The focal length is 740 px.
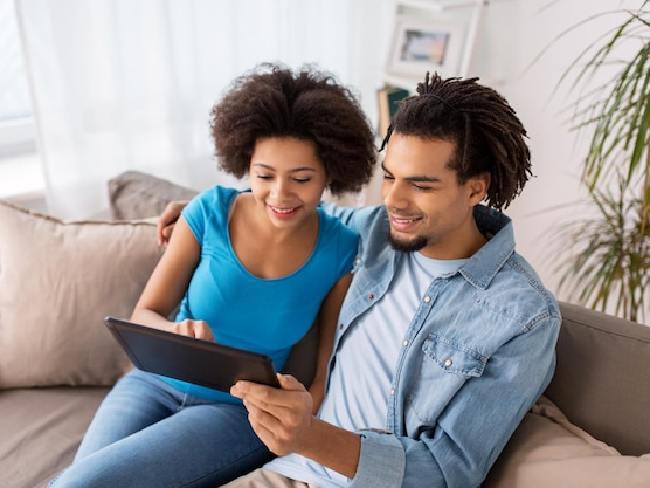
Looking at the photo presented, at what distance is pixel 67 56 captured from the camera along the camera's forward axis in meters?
2.20

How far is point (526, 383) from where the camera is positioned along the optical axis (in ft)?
3.96

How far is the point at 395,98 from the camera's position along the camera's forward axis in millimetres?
2691

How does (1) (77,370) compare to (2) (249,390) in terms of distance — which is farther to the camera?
(1) (77,370)

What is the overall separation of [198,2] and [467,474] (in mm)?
1838

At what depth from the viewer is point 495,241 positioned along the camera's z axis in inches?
52.5

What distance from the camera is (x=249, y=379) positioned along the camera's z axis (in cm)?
114

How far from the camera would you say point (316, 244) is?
154cm

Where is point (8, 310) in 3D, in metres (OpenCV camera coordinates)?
(-0.73, 0.15, 1.70)

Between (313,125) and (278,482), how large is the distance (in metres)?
0.67

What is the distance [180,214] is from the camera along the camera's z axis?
5.38ft

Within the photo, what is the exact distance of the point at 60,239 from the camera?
67.7 inches

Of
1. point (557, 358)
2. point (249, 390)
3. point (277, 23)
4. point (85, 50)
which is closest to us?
point (249, 390)

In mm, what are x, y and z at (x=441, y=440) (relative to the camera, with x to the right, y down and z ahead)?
(193, 326, 1231)

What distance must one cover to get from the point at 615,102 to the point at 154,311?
3.77ft

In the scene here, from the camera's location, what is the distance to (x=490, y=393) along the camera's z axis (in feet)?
3.94

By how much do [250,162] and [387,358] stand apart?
500 millimetres

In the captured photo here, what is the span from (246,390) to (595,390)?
25.0 inches

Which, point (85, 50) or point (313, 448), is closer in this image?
point (313, 448)

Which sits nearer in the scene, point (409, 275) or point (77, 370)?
point (409, 275)

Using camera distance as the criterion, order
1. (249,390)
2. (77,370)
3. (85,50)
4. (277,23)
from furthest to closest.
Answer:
(277,23) > (85,50) > (77,370) > (249,390)

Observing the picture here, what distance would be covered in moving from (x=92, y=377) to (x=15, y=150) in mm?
1065

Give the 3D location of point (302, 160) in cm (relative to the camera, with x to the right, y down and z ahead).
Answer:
(-4, -16, 142)
